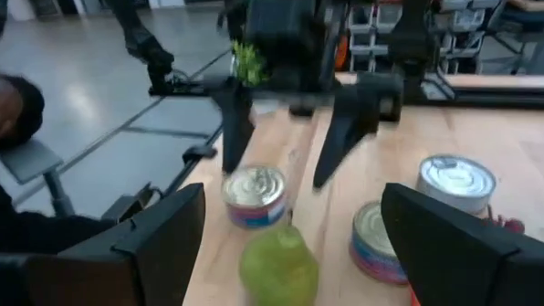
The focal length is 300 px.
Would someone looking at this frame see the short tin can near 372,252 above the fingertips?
no
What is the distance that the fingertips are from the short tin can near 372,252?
9.1 in
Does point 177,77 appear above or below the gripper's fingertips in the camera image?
above
